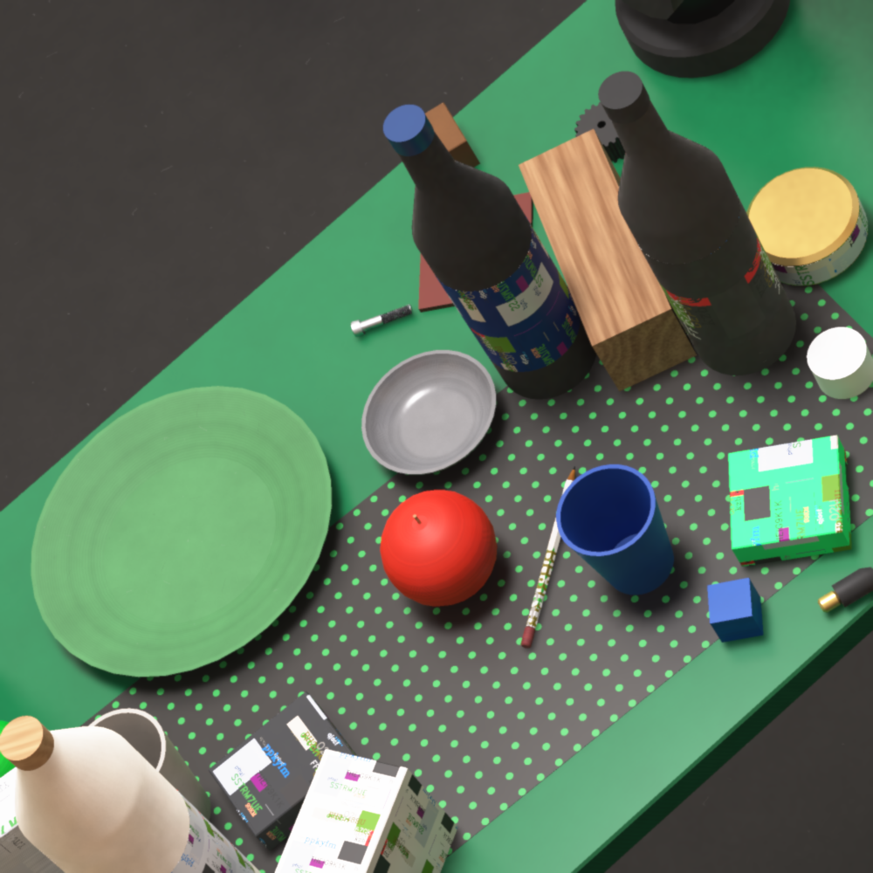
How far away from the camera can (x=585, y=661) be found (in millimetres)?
2219

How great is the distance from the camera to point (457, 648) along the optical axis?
2261mm

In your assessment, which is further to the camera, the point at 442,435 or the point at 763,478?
the point at 442,435

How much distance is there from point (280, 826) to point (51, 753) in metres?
0.288

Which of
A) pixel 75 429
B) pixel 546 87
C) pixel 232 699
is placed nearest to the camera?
pixel 232 699

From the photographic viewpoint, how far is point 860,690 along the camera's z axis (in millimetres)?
3148

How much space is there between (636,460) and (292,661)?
0.942 ft

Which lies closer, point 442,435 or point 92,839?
point 92,839

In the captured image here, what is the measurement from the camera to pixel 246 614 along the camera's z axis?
7.629 ft

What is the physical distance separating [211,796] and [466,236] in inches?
17.40

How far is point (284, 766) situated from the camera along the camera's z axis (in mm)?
2231

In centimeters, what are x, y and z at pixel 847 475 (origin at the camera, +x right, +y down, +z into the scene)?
(28.5, 2.7, 221.7)

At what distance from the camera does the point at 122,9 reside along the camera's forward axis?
3.980 m

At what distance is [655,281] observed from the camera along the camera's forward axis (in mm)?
2280

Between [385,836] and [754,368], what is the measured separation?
448 millimetres

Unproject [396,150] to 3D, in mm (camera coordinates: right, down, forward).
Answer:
(-26, -191, 2128)

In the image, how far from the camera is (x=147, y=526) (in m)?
2.407
